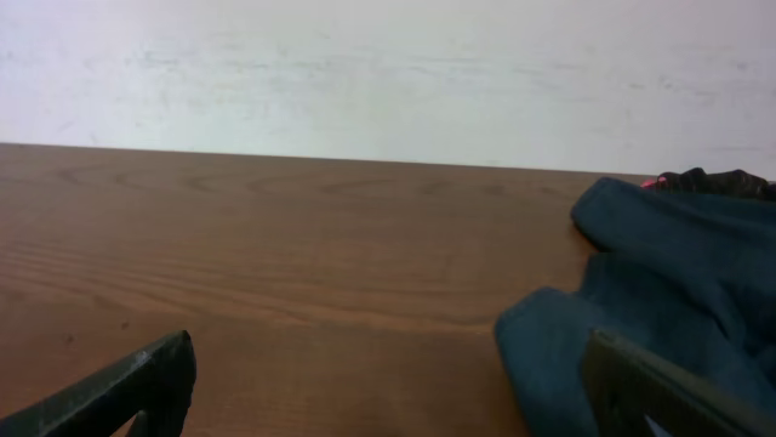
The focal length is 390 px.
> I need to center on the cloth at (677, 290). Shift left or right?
right
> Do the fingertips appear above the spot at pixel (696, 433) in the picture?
yes
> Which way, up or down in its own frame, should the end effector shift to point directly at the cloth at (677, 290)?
down
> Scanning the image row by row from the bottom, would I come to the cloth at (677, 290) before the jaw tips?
no
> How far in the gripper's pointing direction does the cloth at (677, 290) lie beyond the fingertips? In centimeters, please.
19.9
